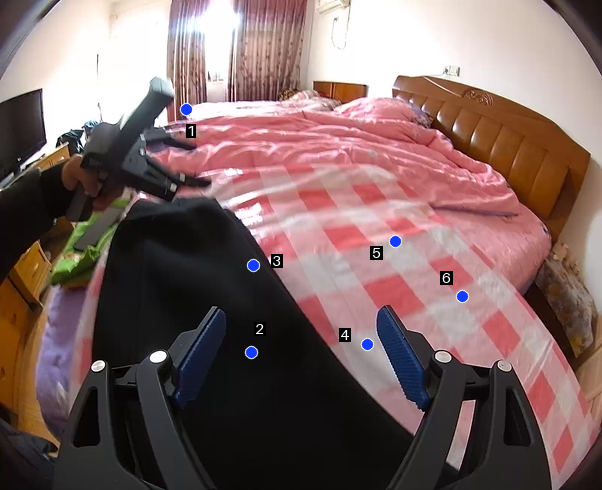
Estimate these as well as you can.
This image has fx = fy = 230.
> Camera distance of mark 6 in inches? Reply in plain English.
Mark 6 sits about 9.4 inches away.
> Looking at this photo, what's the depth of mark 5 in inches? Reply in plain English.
The depth is 12.5 inches.
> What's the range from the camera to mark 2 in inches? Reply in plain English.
Looks like 7.0 inches.
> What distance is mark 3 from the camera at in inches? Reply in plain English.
About 9.8 inches from the camera.
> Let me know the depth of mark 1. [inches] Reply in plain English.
The depth is 113.2 inches.
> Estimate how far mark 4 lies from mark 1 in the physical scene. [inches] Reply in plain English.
It's about 158.4 inches.
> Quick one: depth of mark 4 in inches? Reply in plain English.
It's 7.7 inches away.
